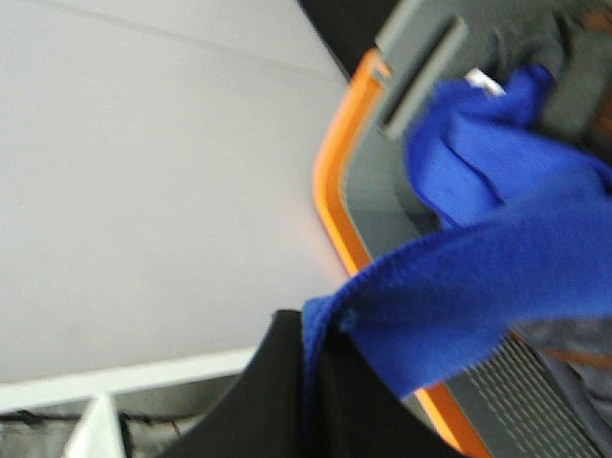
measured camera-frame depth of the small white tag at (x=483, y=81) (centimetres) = 42
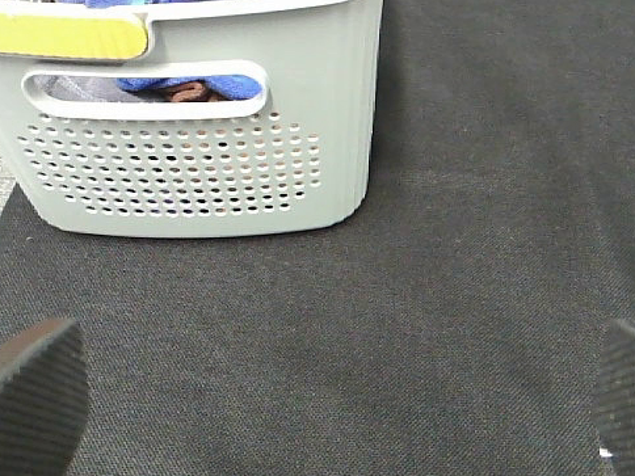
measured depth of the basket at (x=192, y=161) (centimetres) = 37
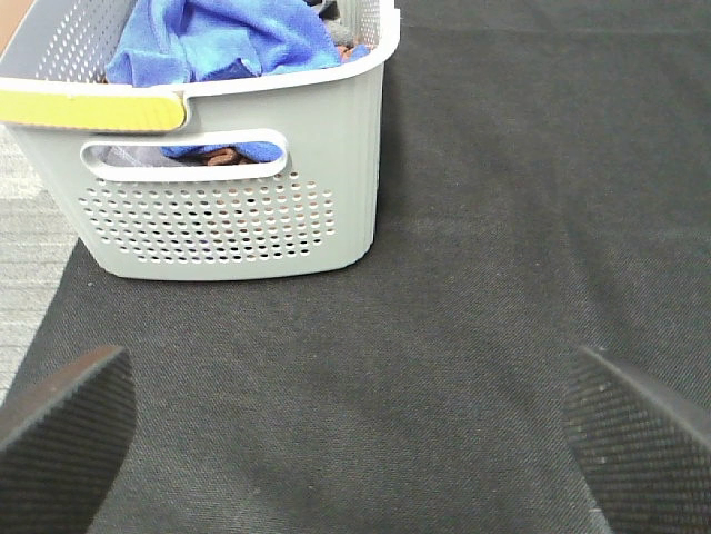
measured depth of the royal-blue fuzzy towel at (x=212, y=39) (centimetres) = 54
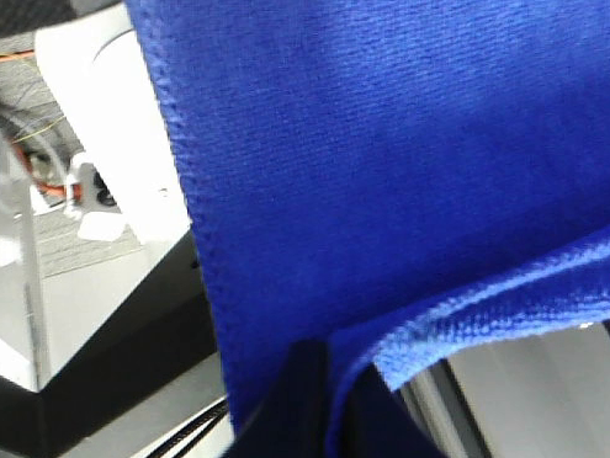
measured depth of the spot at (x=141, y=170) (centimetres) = 46
